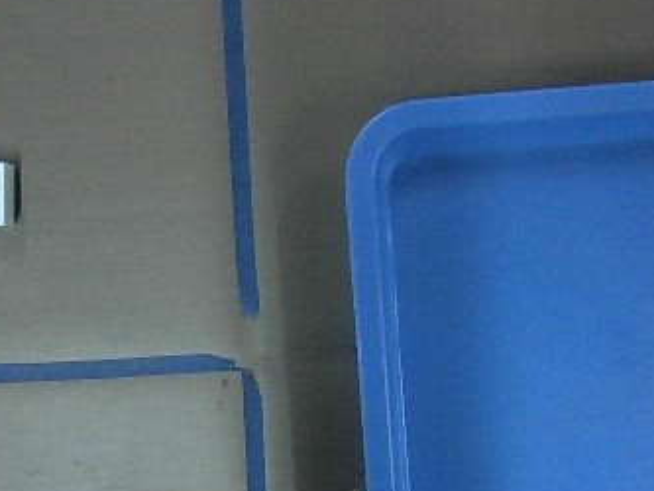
Input: The point at (134,199) and the point at (411,307): distance?
(A) 49.4 cm
(B) 15.6 cm
(C) 27.8 cm
(D) 87.8 cm
Output: (B)
Input: Depth reading at the point at (378,232)?
(A) 17.4 cm
(B) 45.7 cm
(C) 28.2 cm
Output: (B)
Input: Camera distance of the point at (134,199)?
(A) 76.4 cm
(B) 47.6 cm
(C) 18.5 cm
(D) 29.7 cm
Output: (B)
Input: How far do you reckon the point at (566,317) is from the point at (283,75)?
(A) 9.0 cm
(B) 19.5 cm
(C) 4.1 cm
Output: (B)
Input: In the actual world, the point at (378,232) is how far from the point at (38,101)?
(A) 33.0 cm
(B) 18.8 cm
Output: (B)
